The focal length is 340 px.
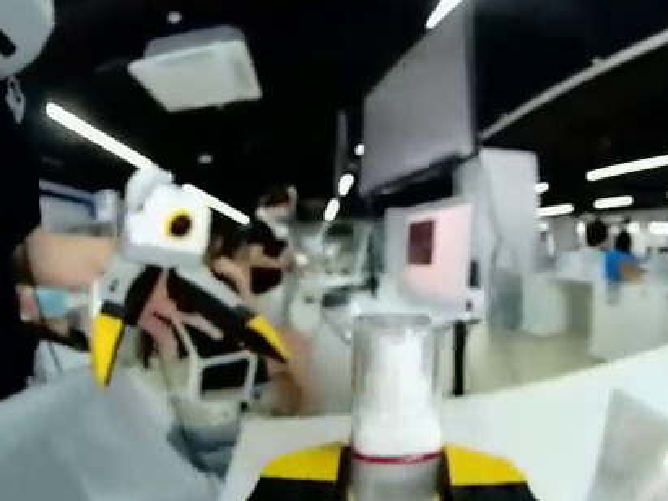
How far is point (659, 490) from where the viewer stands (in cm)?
7.2

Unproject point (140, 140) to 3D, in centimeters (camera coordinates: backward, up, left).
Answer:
(-407.7, 155.0, 271.8)

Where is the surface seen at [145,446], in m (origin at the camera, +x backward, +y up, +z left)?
(-0.282, -0.193, 0.211)

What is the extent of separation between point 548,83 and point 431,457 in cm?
395.9

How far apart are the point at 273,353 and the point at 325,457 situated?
0.205 meters

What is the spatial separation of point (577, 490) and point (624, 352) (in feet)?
8.434

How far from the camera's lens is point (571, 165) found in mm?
4461

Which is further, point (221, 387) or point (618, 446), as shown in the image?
point (221, 387)

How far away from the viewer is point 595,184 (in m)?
4.248

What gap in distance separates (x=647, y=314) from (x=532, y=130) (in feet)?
9.974

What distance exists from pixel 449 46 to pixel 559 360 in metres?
2.958

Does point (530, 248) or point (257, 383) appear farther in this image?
point (530, 248)

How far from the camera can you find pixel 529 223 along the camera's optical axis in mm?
4150

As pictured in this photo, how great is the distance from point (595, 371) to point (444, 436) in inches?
16.85

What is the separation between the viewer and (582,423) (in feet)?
1.210

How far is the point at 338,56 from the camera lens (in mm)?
2795

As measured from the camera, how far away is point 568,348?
9.091ft

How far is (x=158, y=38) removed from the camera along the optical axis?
6.925 ft

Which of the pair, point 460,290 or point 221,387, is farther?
point 221,387

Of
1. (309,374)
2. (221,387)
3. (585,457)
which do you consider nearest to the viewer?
(585,457)

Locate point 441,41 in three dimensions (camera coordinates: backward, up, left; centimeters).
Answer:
(-61.7, 45.5, -20.3)

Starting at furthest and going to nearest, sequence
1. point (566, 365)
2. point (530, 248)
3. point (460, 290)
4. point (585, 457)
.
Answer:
point (530, 248), point (566, 365), point (460, 290), point (585, 457)

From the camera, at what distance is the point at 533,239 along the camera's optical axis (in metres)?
4.090
